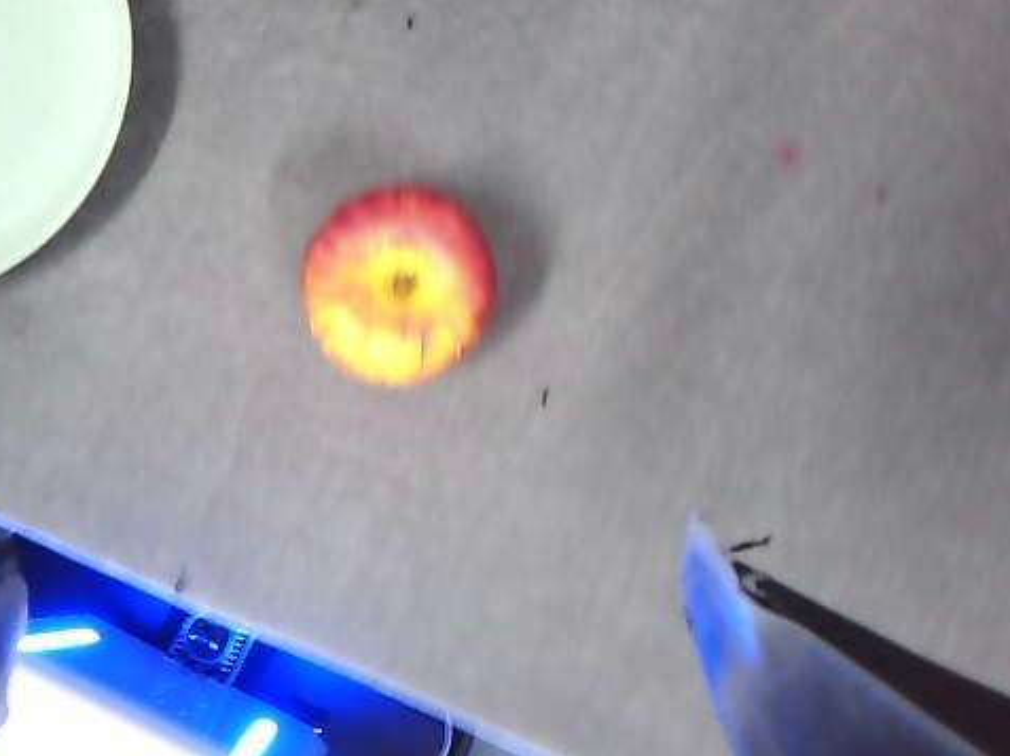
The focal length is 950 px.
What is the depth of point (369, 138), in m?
0.393
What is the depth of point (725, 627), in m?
0.117
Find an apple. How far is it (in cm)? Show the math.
Position in the image: (401, 274)
Opposite edges: (400, 185), (400, 384)
Apparent size = 384 - 185 = 199 px
Actual size ≈ 6.8 cm
Distance = focal length * actual size / apparent size = 950 * 6.8 / 199 = 32.5 cm
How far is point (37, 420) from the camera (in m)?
0.397
